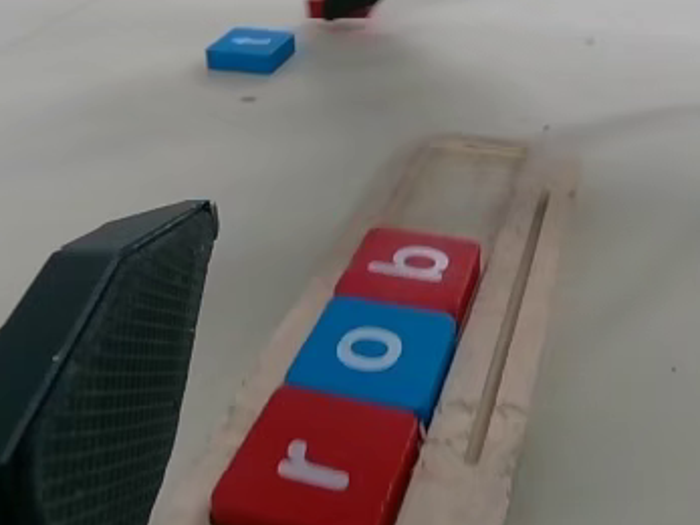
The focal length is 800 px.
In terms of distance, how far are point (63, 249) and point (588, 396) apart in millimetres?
127

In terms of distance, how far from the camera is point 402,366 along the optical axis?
170 mm

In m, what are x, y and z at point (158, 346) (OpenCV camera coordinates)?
(-0.019, 0.008, 0.086)

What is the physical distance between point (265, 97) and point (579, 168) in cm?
13.4

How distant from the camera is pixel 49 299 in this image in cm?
7.3

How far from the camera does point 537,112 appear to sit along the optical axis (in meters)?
0.293

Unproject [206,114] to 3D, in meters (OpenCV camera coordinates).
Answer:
(-0.055, -0.057, 0.311)

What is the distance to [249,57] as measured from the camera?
0.339m

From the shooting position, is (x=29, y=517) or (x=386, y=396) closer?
(x=29, y=517)

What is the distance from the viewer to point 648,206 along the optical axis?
23.4cm

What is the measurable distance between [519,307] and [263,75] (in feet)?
0.621

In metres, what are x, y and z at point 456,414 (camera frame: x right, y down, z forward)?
(0.022, 0.030, 0.163)

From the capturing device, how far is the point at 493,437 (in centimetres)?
15.8

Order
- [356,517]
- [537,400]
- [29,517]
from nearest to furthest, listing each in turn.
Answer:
1. [29,517]
2. [356,517]
3. [537,400]

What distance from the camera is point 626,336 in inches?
7.40

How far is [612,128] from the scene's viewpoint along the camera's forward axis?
0.918 ft

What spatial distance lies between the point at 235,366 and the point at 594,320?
87 millimetres

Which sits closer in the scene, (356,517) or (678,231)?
(356,517)

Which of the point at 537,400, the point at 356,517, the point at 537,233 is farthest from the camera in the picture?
the point at 537,233

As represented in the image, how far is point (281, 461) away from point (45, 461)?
9.0 centimetres

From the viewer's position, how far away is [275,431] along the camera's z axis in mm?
157

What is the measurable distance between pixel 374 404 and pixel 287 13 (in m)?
0.296
